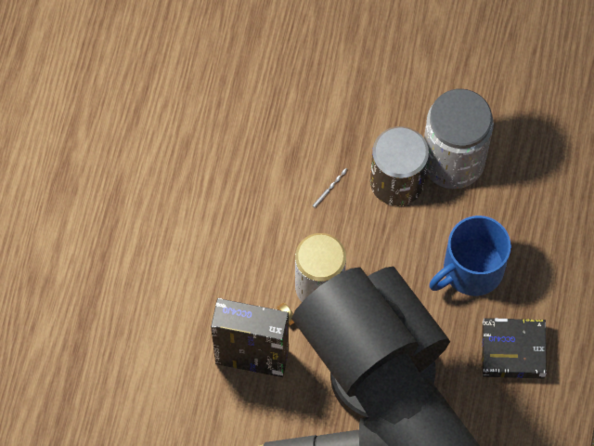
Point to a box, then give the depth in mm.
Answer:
(514, 347), 2682 mm

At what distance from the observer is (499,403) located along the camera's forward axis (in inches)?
105.57

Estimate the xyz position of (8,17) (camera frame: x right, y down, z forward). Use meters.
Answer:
(-0.407, -0.290, 2.884)

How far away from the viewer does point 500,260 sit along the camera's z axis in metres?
2.749

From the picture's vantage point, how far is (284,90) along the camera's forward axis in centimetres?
284.3

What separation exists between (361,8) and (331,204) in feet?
0.988

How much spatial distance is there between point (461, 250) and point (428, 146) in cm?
15.3

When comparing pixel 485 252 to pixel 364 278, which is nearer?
pixel 364 278

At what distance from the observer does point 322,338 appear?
2.387 meters

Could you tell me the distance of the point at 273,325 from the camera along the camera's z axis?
254.9 centimetres

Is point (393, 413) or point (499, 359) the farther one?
point (499, 359)

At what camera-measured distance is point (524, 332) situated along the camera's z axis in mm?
2689

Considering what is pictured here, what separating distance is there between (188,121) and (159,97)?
0.056 meters

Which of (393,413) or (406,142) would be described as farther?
(406,142)

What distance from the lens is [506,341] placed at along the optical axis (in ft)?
8.809

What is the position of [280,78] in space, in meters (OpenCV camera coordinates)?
(-0.023, -0.202, 2.850)

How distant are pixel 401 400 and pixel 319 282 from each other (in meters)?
0.286

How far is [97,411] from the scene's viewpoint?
2677mm
